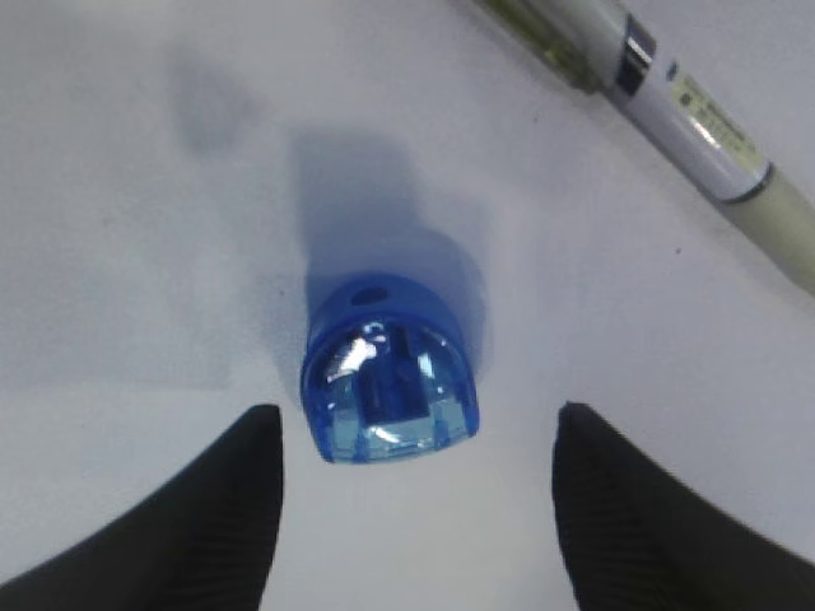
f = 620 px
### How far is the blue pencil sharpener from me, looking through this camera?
I'd estimate 5.0 inches.

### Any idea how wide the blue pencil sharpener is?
Around 1.3 inches across.

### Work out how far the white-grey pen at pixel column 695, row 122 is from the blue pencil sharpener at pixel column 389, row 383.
3.0 inches

